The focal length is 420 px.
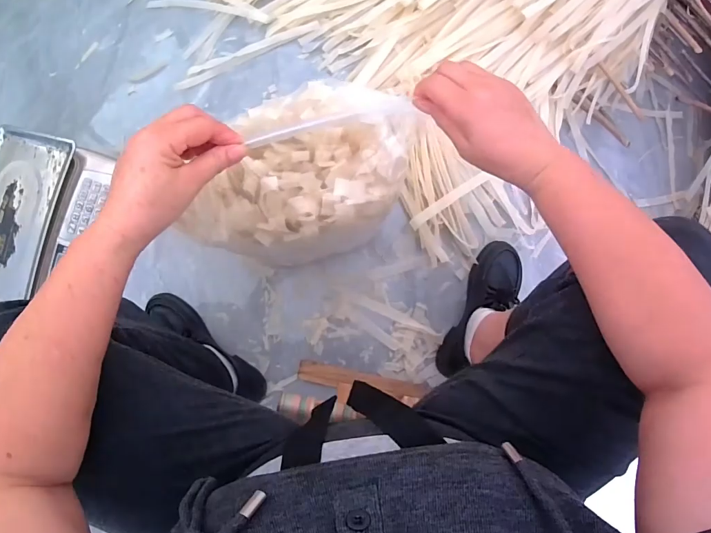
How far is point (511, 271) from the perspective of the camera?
0.70 metres

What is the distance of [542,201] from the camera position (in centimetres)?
31.4

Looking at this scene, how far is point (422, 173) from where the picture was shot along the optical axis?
27.76 inches

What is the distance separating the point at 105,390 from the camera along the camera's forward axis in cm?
32.2

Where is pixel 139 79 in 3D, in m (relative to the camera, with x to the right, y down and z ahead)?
(-0.441, -0.384, 0.727)

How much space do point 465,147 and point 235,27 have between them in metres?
0.67

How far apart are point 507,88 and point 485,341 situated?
39.5 centimetres

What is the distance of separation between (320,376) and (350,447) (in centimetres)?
36.4

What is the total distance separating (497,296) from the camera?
0.66 m

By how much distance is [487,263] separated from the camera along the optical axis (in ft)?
2.31

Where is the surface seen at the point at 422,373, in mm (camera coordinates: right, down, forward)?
(117, 186, 719)

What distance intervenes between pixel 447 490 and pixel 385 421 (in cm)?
16.0

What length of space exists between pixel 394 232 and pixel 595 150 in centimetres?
48.7

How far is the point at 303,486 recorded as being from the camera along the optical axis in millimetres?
213

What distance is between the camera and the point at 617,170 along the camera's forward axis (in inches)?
30.98

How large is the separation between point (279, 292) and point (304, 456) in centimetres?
41.8

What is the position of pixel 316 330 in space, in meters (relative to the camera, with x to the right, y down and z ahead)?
(-0.066, 0.108, 0.712)

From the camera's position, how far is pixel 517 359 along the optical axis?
1.209 feet
